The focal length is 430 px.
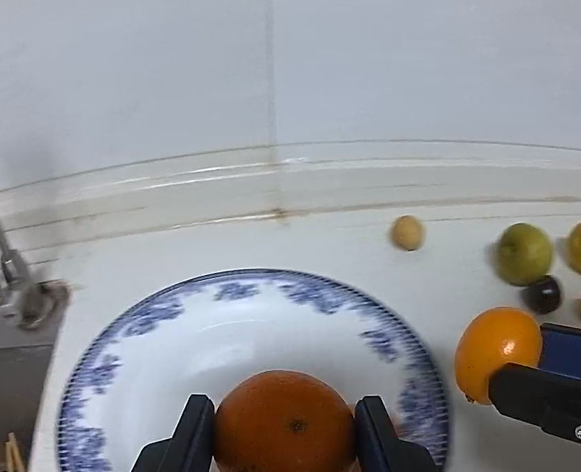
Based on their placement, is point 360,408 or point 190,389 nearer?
point 360,408

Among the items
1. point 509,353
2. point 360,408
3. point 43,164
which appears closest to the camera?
point 360,408

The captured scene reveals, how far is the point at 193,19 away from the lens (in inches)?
11.69

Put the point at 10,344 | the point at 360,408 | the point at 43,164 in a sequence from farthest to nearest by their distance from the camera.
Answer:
1. the point at 43,164
2. the point at 10,344
3. the point at 360,408

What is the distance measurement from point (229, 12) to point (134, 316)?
0.236 m

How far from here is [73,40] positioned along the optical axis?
283 millimetres

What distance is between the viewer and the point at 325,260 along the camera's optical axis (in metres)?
0.337

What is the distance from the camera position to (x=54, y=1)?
261 mm

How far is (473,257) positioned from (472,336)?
215 mm

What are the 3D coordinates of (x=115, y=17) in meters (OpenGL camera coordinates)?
(-0.132, 0.173, -0.282)

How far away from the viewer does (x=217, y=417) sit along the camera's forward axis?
10.9cm

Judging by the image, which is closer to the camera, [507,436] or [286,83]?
[507,436]

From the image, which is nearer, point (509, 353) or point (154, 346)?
point (509, 353)

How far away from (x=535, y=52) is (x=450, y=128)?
0.414 feet

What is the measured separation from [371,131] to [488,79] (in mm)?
129

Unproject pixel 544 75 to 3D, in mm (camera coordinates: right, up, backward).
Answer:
(256, 173, -363)

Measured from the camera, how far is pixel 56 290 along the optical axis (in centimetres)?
31.7

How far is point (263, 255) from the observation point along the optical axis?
344mm

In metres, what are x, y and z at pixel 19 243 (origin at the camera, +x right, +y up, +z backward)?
(-0.258, 0.001, -0.352)

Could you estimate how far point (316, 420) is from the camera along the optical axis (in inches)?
4.00

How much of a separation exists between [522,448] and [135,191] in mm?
350

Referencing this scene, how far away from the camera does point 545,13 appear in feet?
1.064

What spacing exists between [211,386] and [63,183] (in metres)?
0.237
